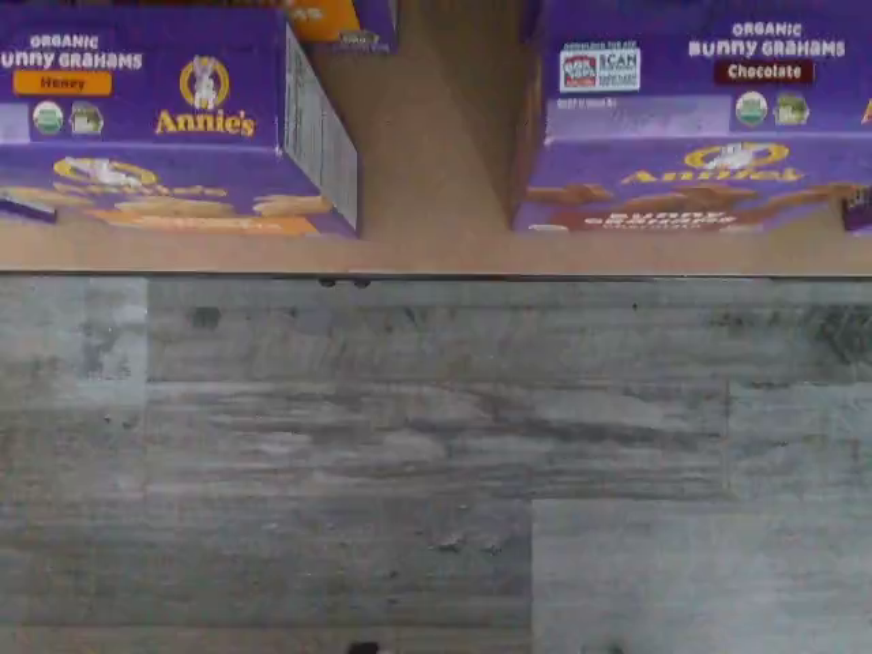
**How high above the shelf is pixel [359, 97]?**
0.0cm

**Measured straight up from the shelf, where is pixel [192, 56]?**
20.2cm

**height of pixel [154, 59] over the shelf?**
20.2cm

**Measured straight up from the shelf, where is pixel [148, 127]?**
20.1cm

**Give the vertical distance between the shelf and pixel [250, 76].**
20.2cm

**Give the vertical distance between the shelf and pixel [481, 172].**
0.0cm

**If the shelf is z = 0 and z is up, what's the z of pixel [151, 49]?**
20.2cm

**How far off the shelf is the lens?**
46.1cm

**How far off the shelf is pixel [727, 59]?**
20.6cm

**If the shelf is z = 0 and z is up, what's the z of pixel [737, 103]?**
20.4cm

